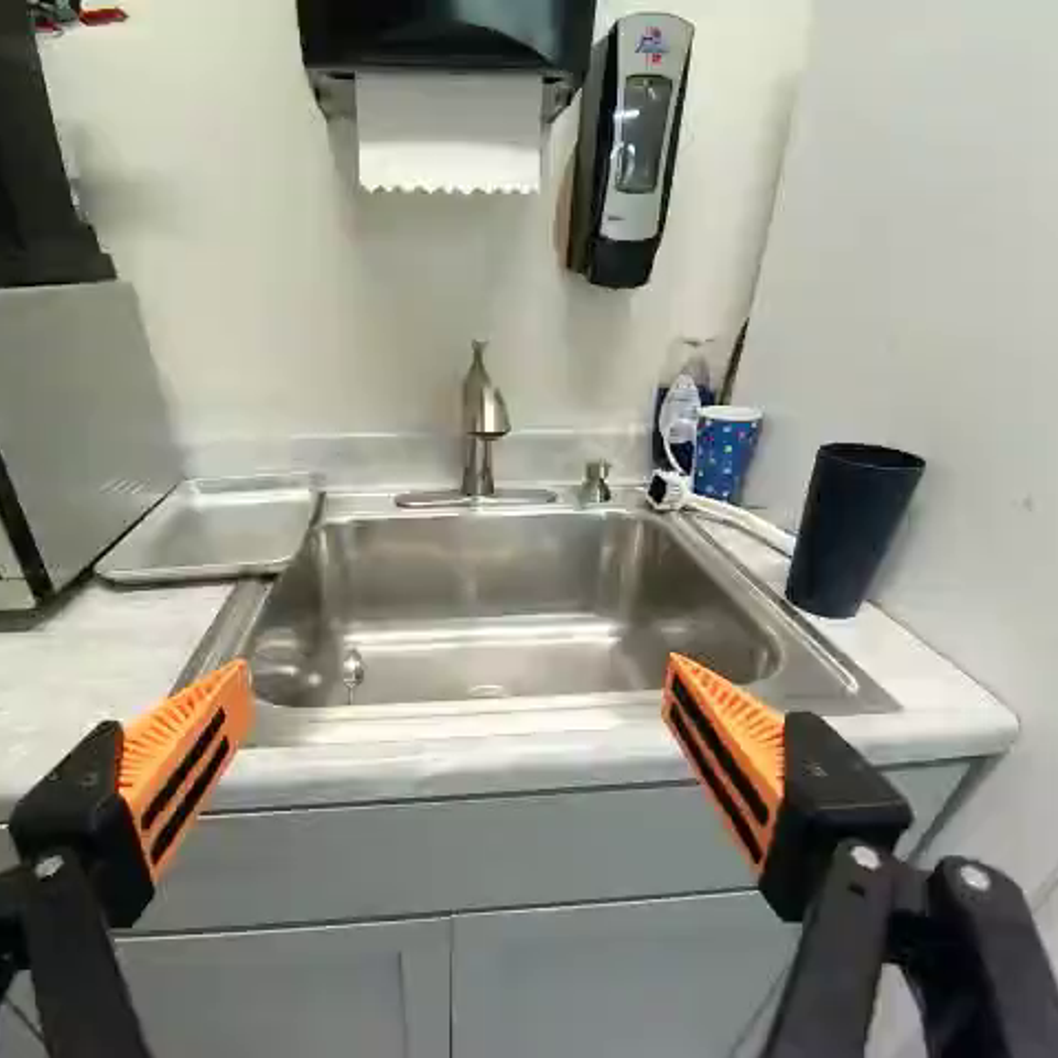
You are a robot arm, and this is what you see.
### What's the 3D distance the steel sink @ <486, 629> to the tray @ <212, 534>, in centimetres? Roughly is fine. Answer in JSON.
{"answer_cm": 43}

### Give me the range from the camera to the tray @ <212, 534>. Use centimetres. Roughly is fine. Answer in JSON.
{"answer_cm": 73}

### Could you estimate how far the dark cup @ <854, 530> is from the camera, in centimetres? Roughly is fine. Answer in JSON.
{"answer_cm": 52}

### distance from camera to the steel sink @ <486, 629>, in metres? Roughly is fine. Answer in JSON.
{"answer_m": 0.86}

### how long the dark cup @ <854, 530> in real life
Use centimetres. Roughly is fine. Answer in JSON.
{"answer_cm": 18}

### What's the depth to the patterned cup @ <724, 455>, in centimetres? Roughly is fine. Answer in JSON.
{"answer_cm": 77}

